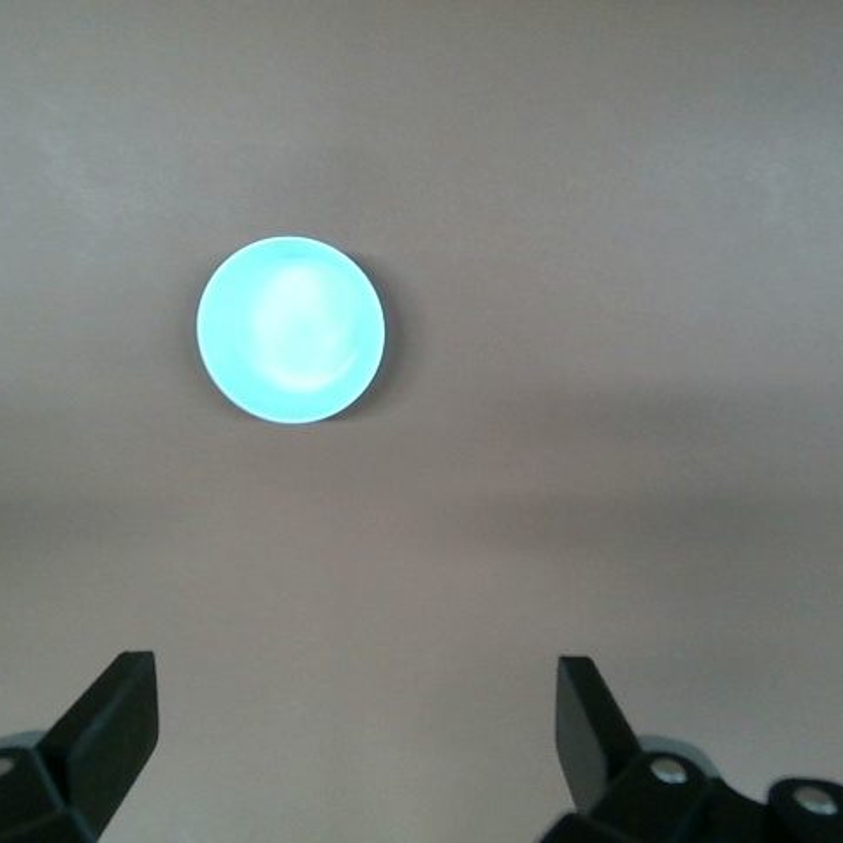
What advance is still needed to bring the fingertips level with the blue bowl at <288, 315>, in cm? About 31.9 cm along the axis.
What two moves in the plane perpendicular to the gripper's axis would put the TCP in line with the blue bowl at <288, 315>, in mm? Move 68 mm left and 99 mm up.
